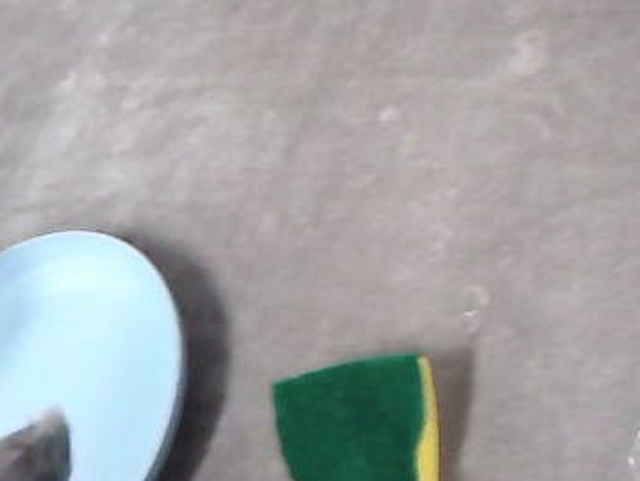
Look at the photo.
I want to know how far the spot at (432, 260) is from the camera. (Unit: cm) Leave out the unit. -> 38.5
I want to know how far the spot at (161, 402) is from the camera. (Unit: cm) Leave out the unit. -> 40.9
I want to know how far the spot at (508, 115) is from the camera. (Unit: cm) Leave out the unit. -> 40.3
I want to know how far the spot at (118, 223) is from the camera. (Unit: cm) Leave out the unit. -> 49.3
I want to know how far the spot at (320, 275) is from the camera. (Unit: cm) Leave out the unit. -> 41.0
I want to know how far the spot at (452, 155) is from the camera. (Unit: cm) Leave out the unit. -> 40.7
